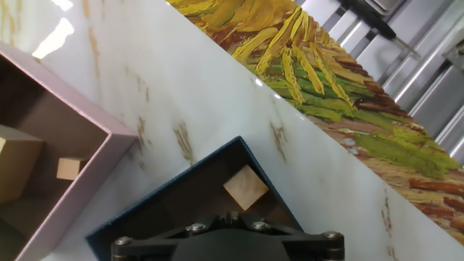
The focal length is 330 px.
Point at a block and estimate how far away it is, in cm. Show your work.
Pixel: (245, 187)
Endpoints: (235, 175), (256, 199)
Size in the image = sqrt((256 - 235)^2 + (199 - 175)^2) = 32 px
Actual size: about 2.9 cm
Depth = focal length * actual size / size in the image = 330 * 2.9 / 32 = 29.9 cm
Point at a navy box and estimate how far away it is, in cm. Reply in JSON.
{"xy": [193, 196], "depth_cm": 32.6}
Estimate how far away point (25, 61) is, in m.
0.29
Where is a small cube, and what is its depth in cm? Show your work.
Pixel: (71, 165)
Endpoints: (71, 179), (73, 158)
Size in the image = sqrt((73 - 71)^2 + (179 - 158)^2) = 21 px
Actual size: about 1.9 cm
Depth = focal length * actual size / size in the image = 330 * 1.9 / 21 = 29.9 cm
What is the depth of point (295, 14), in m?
0.34
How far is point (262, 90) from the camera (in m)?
0.34
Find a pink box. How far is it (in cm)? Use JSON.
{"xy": [110, 135], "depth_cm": 25.8}
